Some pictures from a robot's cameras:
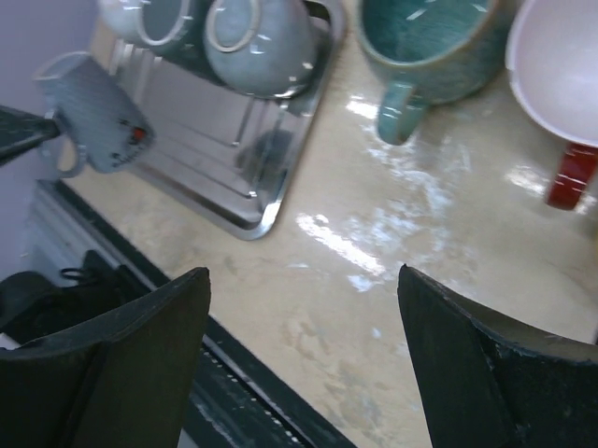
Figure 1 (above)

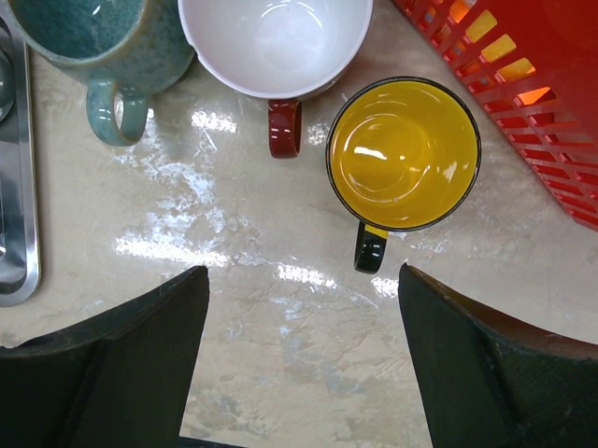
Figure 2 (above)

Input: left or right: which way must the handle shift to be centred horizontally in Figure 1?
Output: left
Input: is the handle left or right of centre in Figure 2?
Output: left
